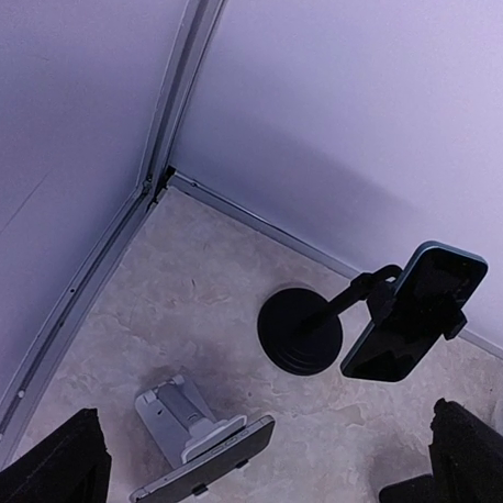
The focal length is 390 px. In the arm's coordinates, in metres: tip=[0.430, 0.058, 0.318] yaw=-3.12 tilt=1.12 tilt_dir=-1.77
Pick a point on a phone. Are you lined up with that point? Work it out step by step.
Phone: pixel (442, 277)
Where the gripper would land if it went straight down: (144, 461)
Offset right in the image ≈ 0.173 m
Offset up in the image ≈ 0.116 m
Image right, in the arm's axes = (cos(yaw), sin(yaw)) = (cos(-3.12), sin(-3.12)) = (-1.000, -0.022)
Image up, in the arm's axes = (-sin(yaw), cos(yaw)) = (0.022, -1.000)
Move = offset right × image right + offset up × image up = 0.173 × (-1.000, -0.022) + 0.116 × (0.022, -1.000) = (-0.170, -0.120) m
New position = tip + move = (0.430, 0.058) + (-0.170, -0.120) = (0.260, -0.062) m
Distance to move = √((-0.170)² + (-0.120)²) = 0.208 m
Lined up (within 0.02 m)? 0.208 ≥ 0.02, so no
